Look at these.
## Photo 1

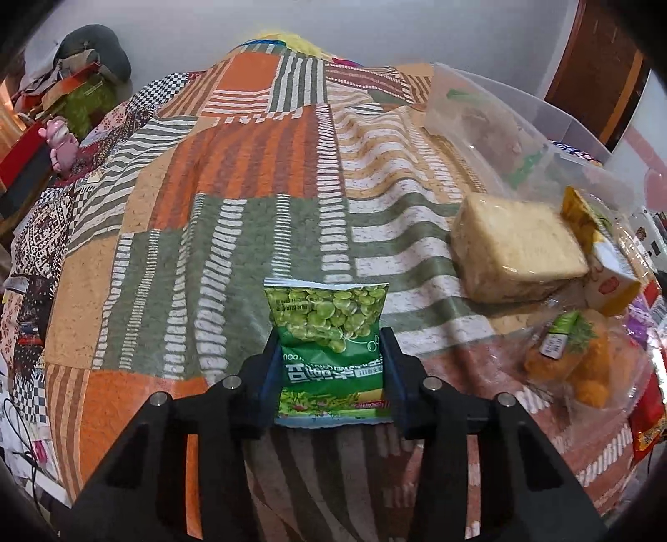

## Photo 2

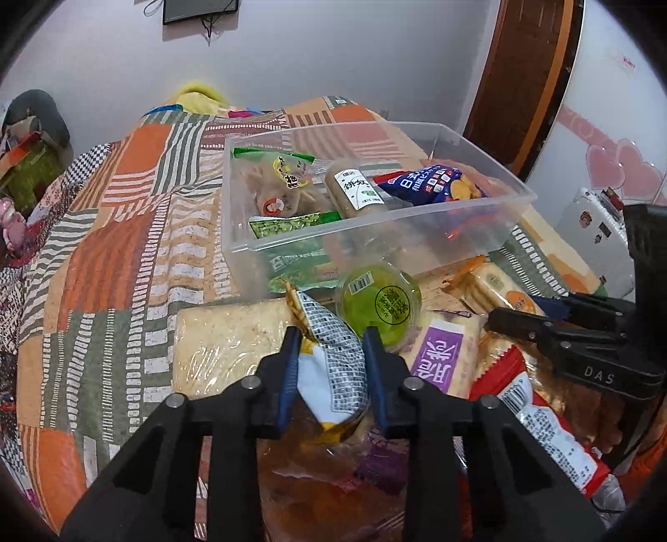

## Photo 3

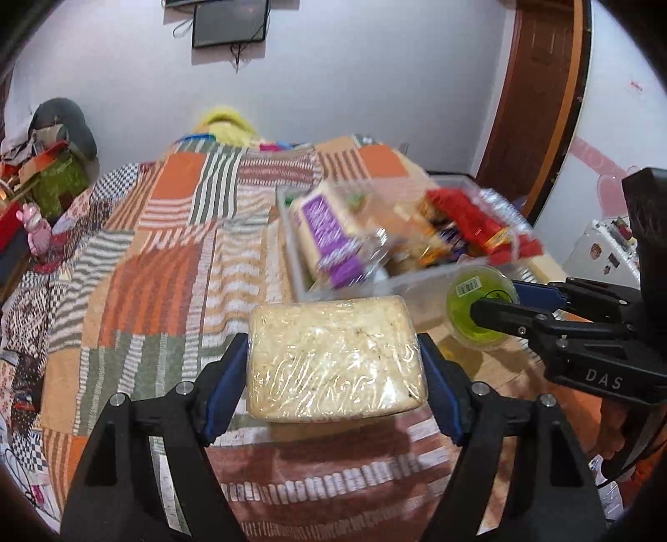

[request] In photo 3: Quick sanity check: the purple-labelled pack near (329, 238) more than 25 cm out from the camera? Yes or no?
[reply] No
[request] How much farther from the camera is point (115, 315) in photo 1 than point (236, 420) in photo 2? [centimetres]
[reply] 7.6
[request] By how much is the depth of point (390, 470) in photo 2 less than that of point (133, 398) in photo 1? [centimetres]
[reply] 2.6
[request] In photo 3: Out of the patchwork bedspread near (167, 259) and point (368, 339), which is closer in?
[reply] point (368, 339)
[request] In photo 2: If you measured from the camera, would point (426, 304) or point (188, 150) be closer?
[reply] point (426, 304)
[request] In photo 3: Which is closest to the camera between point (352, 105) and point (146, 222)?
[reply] point (146, 222)
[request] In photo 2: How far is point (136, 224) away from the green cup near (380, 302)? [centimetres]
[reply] 30.8
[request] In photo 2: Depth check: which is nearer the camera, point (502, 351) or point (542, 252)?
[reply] point (502, 351)
